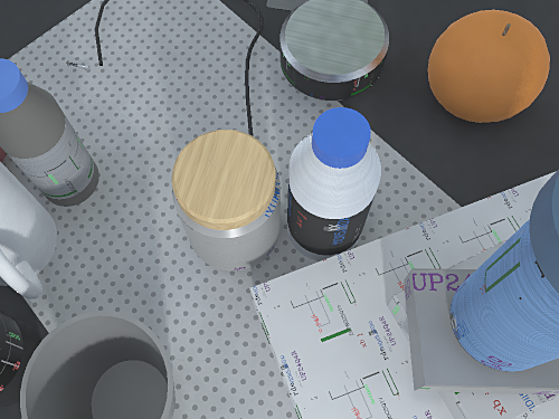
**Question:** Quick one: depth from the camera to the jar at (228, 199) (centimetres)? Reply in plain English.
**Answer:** The jar at (228, 199) appears at a camera distance of 35.3 centimeters.

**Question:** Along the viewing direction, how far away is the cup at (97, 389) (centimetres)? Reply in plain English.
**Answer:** The z-distance from the camera to the cup at (97, 389) is 40.2 centimeters.

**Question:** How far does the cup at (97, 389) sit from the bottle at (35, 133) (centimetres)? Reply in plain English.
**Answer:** The straight-line distance between the bottle at (35, 133) and the cup at (97, 389) is 17.7 centimeters.

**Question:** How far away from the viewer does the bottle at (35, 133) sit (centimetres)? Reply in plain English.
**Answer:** The distance between the lens and the bottle at (35, 133) is 36.3 centimeters.

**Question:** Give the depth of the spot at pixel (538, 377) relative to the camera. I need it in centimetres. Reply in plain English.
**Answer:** The distance between the lens and the spot at pixel (538, 377) is 32.8 centimeters.

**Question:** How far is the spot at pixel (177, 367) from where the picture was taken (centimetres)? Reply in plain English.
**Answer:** The camera depth at the spot at pixel (177, 367) is 41.2 centimeters.

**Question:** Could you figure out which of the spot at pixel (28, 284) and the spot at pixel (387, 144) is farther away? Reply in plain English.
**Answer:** Between the spot at pixel (387, 144) and the spot at pixel (28, 284), the one that lies farther from the camera is the spot at pixel (387, 144).

